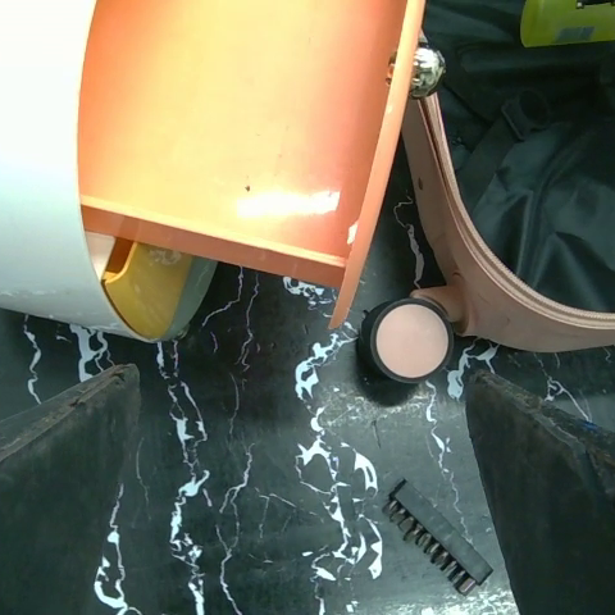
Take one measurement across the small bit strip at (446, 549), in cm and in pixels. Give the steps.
Actual size: about 7.7 cm
Edge pixels: (390, 494), (480, 583)
Apparent size = sqrt((480 - 390)^2 + (583 - 494)^2) = 127 px
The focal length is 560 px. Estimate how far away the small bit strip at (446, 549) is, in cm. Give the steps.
Distance from the camera = focal length * actual size / apparent size = 560 * 7.7 / 127 = 34.0 cm
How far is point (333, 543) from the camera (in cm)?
35.7
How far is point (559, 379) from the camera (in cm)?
39.8
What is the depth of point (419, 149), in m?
0.359
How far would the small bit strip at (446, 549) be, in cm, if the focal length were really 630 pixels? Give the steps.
Distance from the camera = focal length * actual size / apparent size = 630 * 7.7 / 127 = 38.2 cm
